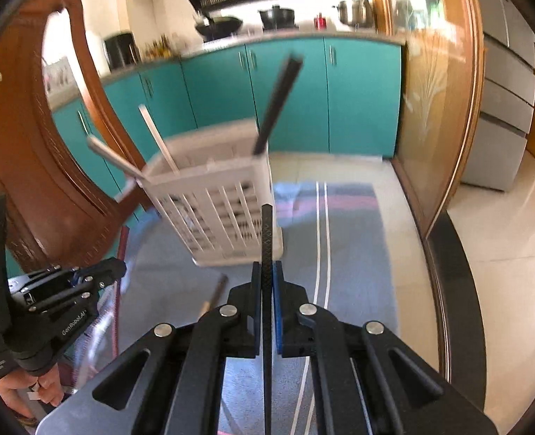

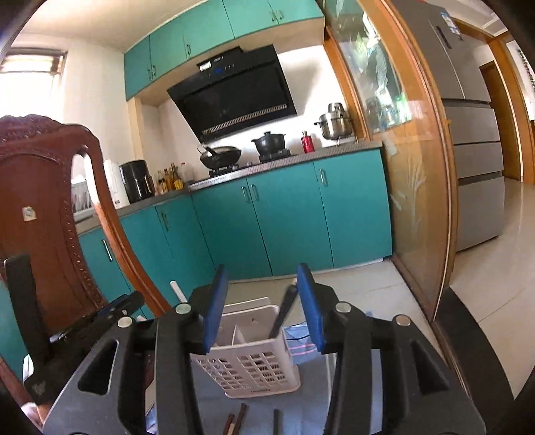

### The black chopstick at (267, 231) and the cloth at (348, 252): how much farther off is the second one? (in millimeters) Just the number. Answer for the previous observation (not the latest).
128

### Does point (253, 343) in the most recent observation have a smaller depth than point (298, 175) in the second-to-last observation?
yes

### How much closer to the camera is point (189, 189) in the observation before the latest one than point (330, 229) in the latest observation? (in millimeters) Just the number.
999

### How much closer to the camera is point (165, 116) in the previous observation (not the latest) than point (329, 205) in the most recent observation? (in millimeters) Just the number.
213

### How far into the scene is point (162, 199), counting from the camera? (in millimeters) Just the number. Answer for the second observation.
1047

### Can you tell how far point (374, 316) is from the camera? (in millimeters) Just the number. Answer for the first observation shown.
197

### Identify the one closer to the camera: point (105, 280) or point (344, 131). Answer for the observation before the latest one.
point (105, 280)

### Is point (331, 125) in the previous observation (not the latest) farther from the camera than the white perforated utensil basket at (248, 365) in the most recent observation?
yes

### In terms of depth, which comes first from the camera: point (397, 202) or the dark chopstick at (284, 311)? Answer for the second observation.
dark chopstick at (284, 311)

